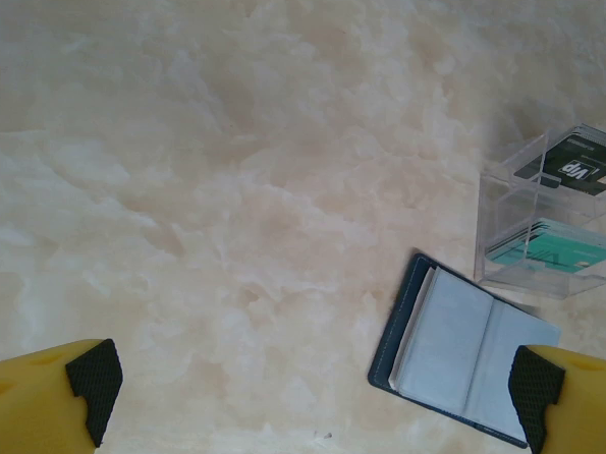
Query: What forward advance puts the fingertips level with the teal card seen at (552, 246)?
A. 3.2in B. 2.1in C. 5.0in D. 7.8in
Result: D. 7.8in
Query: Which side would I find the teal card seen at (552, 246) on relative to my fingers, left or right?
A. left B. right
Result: B. right
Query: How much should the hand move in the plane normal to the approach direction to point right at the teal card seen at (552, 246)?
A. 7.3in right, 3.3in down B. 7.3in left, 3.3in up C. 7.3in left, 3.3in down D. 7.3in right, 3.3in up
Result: A. 7.3in right, 3.3in down
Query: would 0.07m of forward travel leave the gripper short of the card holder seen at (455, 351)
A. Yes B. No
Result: A. Yes
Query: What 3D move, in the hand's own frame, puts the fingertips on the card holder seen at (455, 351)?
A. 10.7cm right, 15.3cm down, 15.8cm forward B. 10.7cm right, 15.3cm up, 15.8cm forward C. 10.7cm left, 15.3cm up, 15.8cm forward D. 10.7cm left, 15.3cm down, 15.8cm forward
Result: A. 10.7cm right, 15.3cm down, 15.8cm forward
